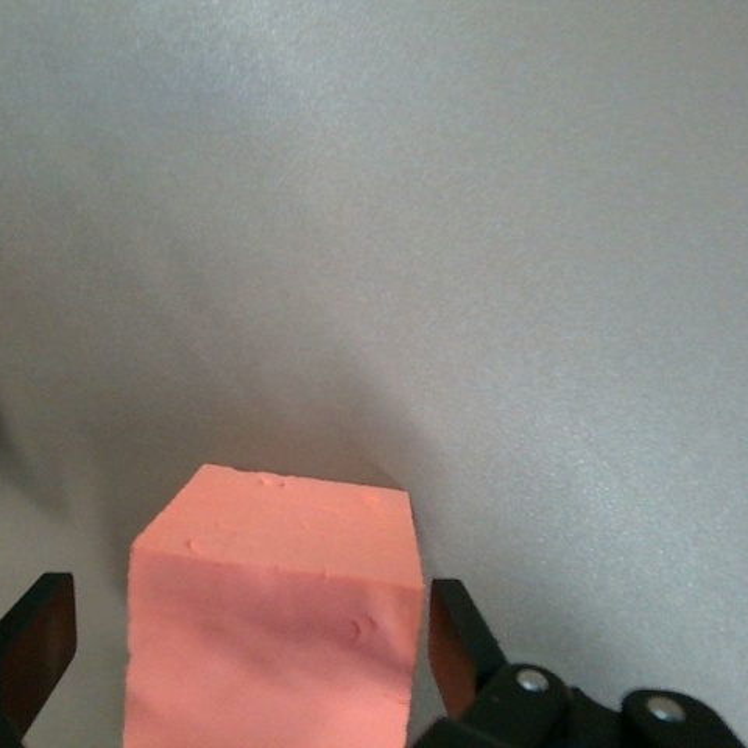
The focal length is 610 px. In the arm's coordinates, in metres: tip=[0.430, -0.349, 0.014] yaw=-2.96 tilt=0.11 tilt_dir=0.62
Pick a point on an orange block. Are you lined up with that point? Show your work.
Orange block: at (273, 608)
Going straight down, the gripper lands at: (253, 609)
Offset right in the image ≈ 0.011 m
Offset up in the image ≈ 0.021 m
Image right, in the arm's axes = (cos(yaw), sin(yaw)) = (cos(-2.96), sin(-2.96)) = (-0.984, -0.181)
Image up, in the arm's axes = (-sin(yaw), cos(yaw)) = (0.181, -0.984)
Move = offset right · image right + offset up · image up = 0.011 · (-0.984, -0.181) + 0.021 · (0.181, -0.984) = (-0.007, -0.023) m
Target = tip + move = (0.430, -0.349) + (-0.007, -0.023) = (0.423, -0.372) m
Distance to move = √((-0.007)² + (-0.023)²) = 0.024 m
Lined up (within 0.02 m)? 0.024 ≥ 0.02, so no
